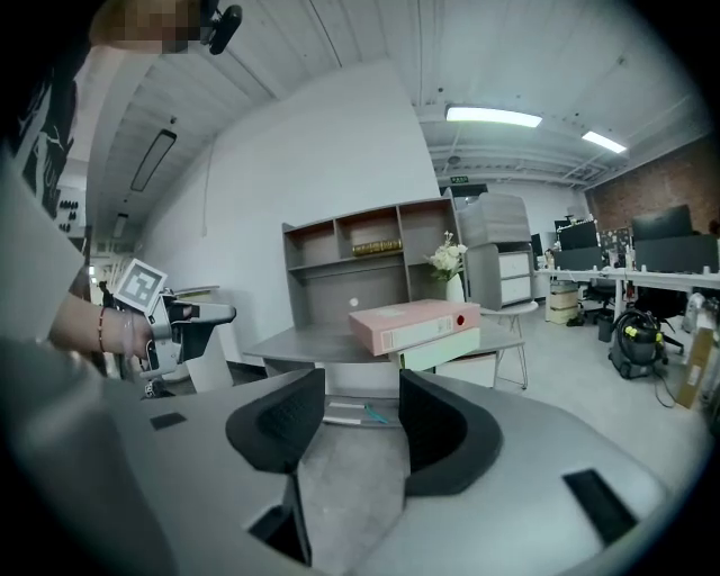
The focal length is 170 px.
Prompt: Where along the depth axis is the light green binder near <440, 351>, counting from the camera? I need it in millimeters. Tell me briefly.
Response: Somewhere near 368 mm.

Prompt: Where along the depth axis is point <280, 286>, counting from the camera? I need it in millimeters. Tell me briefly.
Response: Somewhere near 1042 mm.

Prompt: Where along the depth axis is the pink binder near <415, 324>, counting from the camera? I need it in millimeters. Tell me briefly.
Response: Somewhere near 349 mm.

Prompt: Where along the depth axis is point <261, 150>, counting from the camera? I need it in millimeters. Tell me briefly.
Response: Somewhere near 1012 mm.

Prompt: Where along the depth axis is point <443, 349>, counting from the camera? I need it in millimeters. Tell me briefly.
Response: Somewhere near 371 mm.

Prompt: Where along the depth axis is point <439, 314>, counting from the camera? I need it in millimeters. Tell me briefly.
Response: Somewhere near 383 mm.

